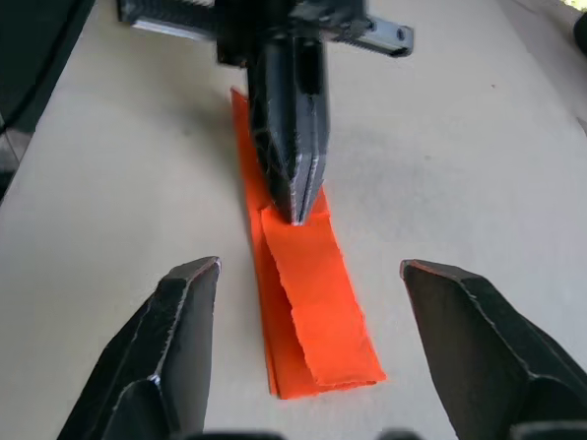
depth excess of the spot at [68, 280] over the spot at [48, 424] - 0.024 metres
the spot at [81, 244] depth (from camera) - 0.136 metres
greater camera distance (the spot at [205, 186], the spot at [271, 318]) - The spot at [205, 186]
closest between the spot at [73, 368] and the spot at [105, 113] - The spot at [73, 368]
